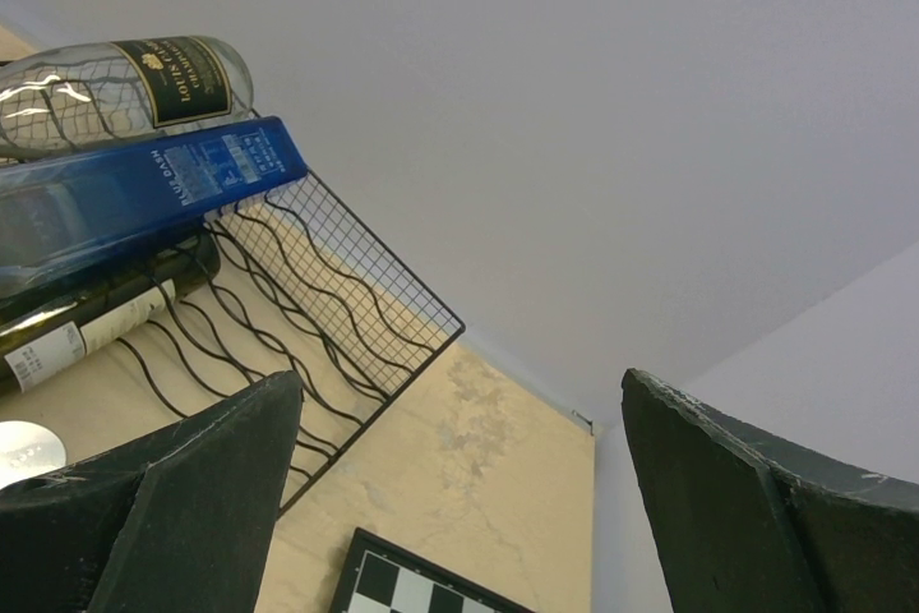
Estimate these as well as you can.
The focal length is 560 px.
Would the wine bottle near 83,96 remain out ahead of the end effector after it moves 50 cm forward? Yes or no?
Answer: No.
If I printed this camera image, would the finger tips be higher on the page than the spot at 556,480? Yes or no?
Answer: Yes.
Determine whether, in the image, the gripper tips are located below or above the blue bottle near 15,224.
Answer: The gripper tips appear below the blue bottle near 15,224 in the image.
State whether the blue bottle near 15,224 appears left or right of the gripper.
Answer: Should be left.
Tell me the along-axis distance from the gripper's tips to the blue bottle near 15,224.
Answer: 17.1 cm more.
